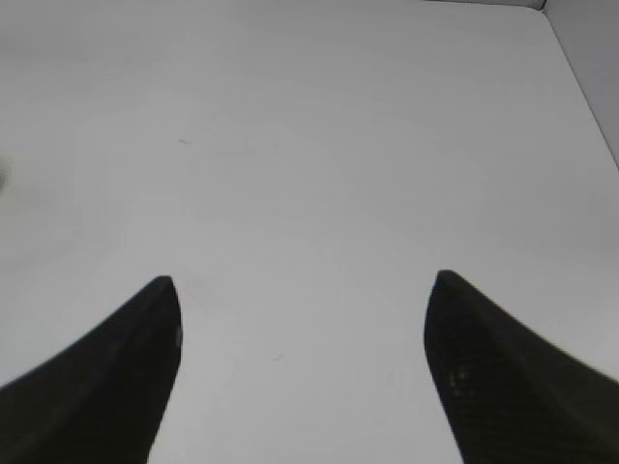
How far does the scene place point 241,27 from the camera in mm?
561

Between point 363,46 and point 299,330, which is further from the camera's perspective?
point 363,46

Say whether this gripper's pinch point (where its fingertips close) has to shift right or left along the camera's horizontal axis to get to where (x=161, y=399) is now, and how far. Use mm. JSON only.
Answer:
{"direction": "left", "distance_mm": 32}

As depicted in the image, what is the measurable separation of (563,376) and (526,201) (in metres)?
0.366

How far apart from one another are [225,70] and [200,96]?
1.91 inches

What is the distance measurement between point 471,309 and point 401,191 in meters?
0.321

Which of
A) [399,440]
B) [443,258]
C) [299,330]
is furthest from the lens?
[443,258]

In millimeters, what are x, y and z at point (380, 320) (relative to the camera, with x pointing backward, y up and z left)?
(-339, -76, -49)

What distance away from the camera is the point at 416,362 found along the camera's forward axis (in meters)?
0.321

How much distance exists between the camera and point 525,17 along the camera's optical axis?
0.590 m

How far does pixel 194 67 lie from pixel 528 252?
0.377 metres

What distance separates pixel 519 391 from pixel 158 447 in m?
0.266

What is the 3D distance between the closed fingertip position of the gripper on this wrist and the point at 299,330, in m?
0.218

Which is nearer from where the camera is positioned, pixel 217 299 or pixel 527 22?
pixel 217 299

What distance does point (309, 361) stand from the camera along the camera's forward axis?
0.319 m

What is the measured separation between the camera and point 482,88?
50.3 cm

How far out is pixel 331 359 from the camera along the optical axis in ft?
1.051

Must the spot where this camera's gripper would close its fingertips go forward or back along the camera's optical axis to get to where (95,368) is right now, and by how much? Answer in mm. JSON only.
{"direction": "back", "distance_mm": 43}

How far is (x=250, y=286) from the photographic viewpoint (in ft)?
1.156

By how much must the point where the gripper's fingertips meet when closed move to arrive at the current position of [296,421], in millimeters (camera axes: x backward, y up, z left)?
(-175, -103, 8)

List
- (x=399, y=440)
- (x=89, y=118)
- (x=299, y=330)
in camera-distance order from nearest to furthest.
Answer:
(x=399, y=440), (x=299, y=330), (x=89, y=118)

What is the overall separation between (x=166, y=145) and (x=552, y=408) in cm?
41.9

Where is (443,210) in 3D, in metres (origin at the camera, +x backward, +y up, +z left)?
(-0.401, 0.004, -0.111)

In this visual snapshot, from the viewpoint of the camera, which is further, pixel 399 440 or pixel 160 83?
pixel 160 83

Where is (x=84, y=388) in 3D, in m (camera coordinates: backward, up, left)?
(-0.072, -0.026, 0.034)

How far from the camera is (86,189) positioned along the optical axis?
40.5 centimetres

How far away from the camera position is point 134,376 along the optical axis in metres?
0.090
